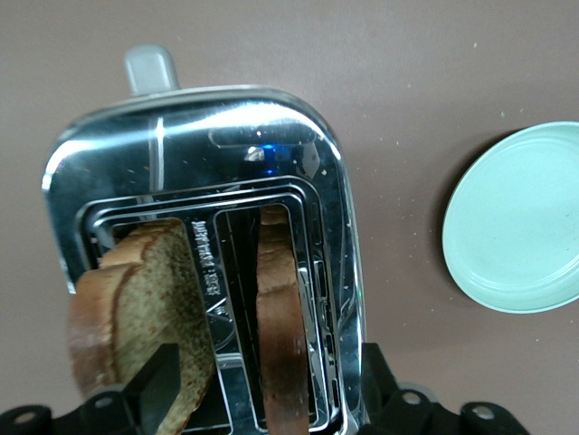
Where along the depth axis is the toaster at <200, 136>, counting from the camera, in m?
0.155

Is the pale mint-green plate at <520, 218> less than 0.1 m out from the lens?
No.

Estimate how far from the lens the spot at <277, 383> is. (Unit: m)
0.139

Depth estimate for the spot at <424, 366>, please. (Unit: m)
0.418

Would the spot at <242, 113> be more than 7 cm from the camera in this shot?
Yes.

